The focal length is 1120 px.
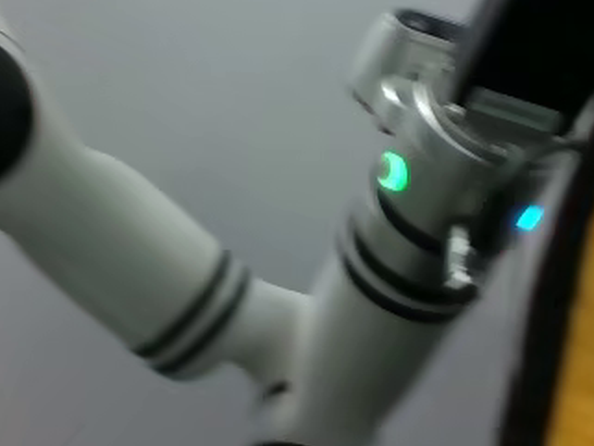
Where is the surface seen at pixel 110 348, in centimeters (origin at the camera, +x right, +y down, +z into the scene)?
(-12.3, 8.3, 74.1)

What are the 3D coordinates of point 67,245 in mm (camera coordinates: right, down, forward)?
(-97, 9, 475)

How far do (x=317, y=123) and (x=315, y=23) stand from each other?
6.5cm

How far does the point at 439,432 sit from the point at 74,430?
239 mm

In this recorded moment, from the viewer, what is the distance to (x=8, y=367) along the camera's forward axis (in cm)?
74.3

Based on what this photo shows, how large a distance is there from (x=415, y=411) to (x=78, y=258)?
1.097 ft

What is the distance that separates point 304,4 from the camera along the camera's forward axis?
726 millimetres

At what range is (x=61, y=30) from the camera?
728 mm

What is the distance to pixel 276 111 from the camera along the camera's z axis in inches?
28.77

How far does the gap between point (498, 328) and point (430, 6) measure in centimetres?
21.5

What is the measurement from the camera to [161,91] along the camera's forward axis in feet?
2.396

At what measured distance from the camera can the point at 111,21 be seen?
2.386 feet

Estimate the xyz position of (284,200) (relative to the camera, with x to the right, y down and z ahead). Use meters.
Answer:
(-0.008, -0.015, 0.735)

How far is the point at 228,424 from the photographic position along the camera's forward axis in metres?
0.745

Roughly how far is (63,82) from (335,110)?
0.590 feet

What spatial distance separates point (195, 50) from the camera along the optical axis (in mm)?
728

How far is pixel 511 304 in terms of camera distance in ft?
2.425
